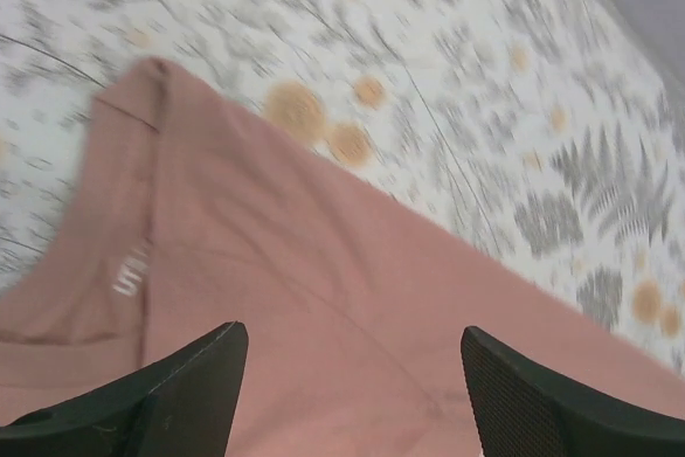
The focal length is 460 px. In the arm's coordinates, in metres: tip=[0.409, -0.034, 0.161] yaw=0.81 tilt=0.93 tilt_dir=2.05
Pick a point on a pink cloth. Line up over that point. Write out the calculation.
Pink cloth: at (206, 222)
Going straight down, the gripper lands at: (257, 305)
Gap right in the image ≈ -0.031 m
Gap up in the image ≈ 0.048 m
Image right, in the arm's axes = (cos(yaw), sin(yaw)) = (cos(0.81), sin(0.81)) = (0.689, 0.724)
Image up, in the arm's axes = (-sin(yaw), cos(yaw)) = (-0.724, 0.689)
Move = gap right · image right + gap up · image up = -0.031 · (0.689, 0.724) + 0.048 · (-0.724, 0.689) = (-0.056, 0.011) m
Goal = tip + move = (0.409, -0.034) + (-0.056, 0.011) = (0.353, -0.023) m
Distance to move = √((-0.056)² + 0.011²) = 0.057 m
Lined up before the move (within 0.02 m)? 0.057 ≥ 0.02, so no
